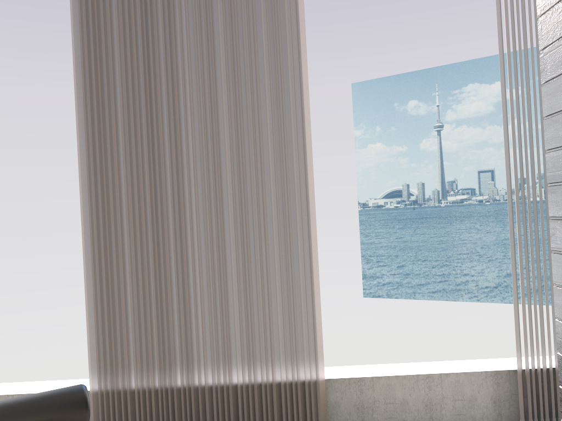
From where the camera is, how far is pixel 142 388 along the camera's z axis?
2.32 metres

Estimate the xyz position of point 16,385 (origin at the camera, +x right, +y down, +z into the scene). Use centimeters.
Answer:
(-138, 92, 255)

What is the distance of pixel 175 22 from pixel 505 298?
30.3m

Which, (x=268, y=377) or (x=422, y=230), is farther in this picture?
(x=422, y=230)

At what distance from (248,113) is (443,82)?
30689mm

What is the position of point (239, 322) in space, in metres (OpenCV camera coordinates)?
(-0.20, 0.53, 2.32)

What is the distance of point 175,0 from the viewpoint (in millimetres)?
2350

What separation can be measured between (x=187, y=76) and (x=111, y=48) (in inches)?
15.2

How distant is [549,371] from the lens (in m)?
2.37

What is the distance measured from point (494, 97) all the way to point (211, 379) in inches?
1196

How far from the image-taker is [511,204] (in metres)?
2.31

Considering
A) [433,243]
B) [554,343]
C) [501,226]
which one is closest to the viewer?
[554,343]

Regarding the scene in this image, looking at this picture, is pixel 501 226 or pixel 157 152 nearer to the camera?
pixel 157 152

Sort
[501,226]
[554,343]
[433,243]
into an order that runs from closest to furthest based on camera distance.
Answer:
[554,343]
[501,226]
[433,243]

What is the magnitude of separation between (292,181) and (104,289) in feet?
3.44

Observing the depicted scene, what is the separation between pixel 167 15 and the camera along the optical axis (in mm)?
2331

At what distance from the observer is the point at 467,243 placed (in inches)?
1170

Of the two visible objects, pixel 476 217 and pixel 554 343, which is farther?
pixel 476 217

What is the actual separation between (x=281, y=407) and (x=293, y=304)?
1.67ft

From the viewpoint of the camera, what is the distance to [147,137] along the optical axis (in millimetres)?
2332

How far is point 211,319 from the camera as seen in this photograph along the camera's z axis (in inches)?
91.1

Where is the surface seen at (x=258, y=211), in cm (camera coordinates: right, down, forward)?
(-11, 1, 232)

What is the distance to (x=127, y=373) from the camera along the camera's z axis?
2.32 metres
